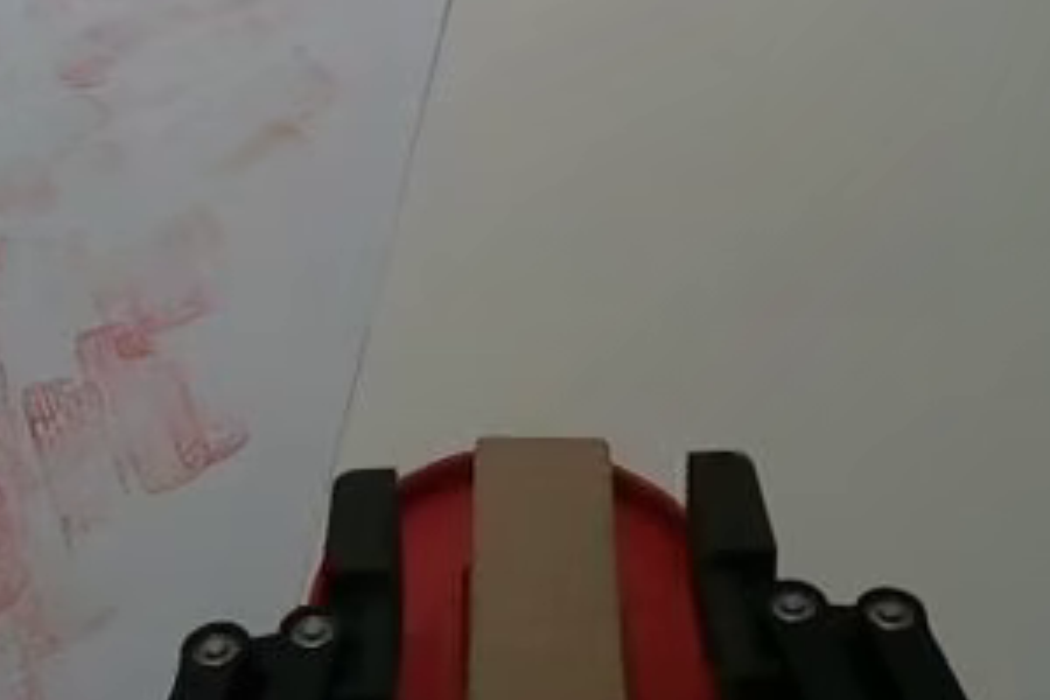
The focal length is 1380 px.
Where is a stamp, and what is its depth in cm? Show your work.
Location: (544, 617)
Edge pixels: (470, 617), (621, 617)
Apparent span = 621 - 470 = 151 px
Actual span ≈ 1.6 cm
Depth = focal length · actual span / apparent span = 1380 · 1.6 / 151 = 14.6 cm
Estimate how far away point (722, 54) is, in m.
0.323
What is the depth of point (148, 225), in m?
0.268
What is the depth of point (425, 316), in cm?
25.3
